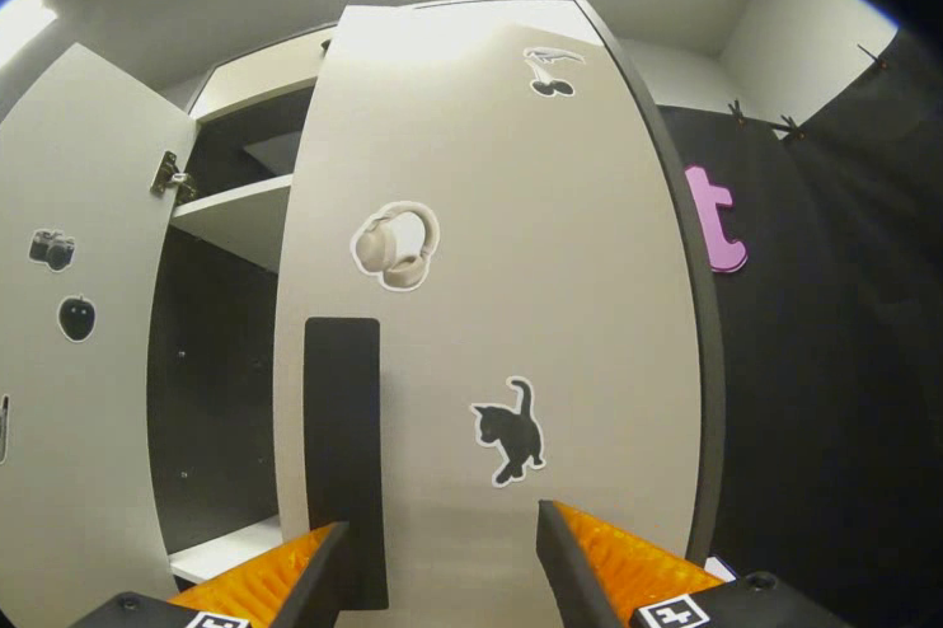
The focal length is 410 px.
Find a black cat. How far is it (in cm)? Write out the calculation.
Location: (511, 430)
Edge pixels: (475, 438), (540, 425)
Size in pixels = √((540 - 475)² + (438 - 425)²) = 66 px
Actual size ≈ 3.7 cm
Depth = focal length · actual size / size in pixels = 410 · 3.7 / 66 = 23.0 cm
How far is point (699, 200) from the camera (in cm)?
64.4
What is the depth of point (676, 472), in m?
0.200
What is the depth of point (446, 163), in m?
0.241
